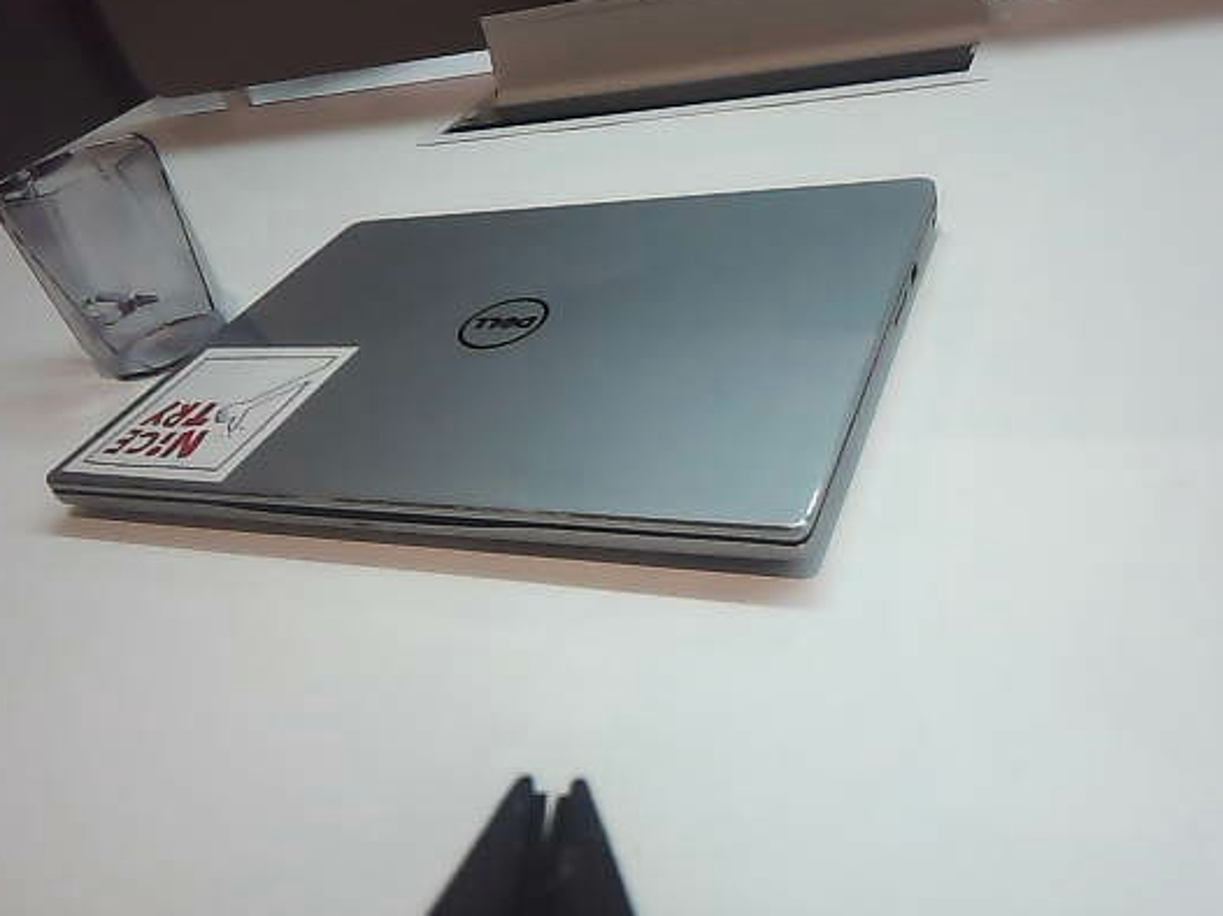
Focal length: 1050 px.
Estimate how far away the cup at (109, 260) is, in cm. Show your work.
Physical size ≈ 7.1 cm
Edges: (47, 292), (184, 223)
Size in pixels = sqrt((184 - 47)^2 + (292 - 223)^2) = 153 px
Distance from the camera = focal length * physical size / size in pixels = 1050 * 7.1 / 153 = 48.7 cm
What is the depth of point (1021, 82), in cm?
57.6
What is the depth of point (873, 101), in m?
0.608
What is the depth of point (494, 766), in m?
0.275
